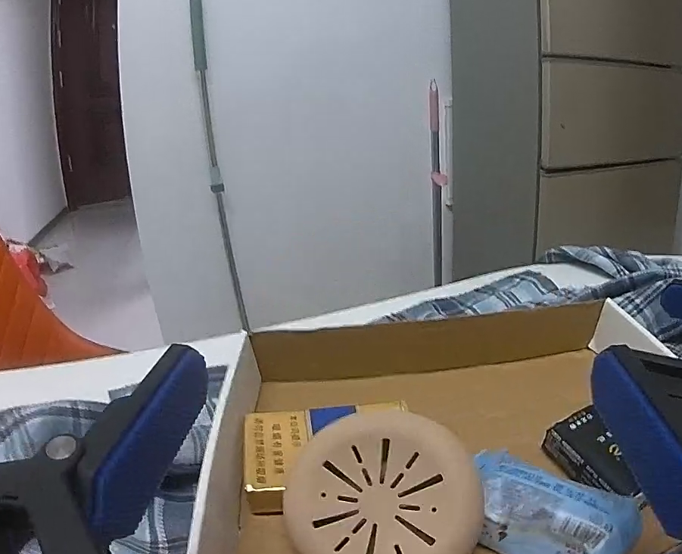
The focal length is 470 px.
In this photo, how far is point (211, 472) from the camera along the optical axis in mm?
179

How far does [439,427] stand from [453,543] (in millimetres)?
52

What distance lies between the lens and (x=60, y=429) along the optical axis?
0.603 ft

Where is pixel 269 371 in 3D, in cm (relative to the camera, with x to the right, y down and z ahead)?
(-4.6, 6.0, 28.9)

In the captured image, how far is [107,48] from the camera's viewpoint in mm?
3138

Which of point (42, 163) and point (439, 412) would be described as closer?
point (439, 412)

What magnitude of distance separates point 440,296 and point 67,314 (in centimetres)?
213.2

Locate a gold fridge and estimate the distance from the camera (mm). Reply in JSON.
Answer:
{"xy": [598, 20], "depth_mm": 791}

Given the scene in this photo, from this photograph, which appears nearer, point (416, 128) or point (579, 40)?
point (579, 40)

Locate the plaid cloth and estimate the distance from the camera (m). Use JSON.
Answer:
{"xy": [34, 426], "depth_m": 0.171}

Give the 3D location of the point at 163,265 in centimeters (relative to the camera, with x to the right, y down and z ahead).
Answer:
(-52.3, -2.2, 130.3)

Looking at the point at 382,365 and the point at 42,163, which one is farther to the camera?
the point at 42,163

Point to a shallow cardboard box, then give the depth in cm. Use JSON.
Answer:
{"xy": [415, 351], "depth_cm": 28.7}

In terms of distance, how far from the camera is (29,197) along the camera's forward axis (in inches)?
110.14

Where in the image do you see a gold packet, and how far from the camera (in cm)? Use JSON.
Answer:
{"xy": [266, 449], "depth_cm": 21.4}

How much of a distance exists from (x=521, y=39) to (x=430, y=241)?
725mm

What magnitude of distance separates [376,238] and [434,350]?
3.785ft

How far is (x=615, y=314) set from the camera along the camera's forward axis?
0.871 feet

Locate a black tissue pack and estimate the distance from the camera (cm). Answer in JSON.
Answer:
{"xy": [589, 440], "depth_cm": 19.8}

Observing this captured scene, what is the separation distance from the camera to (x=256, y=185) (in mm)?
1279

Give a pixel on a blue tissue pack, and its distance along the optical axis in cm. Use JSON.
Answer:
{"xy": [555, 509], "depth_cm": 15.4}

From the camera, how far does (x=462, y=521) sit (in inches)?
6.39

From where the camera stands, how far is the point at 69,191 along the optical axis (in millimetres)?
3547
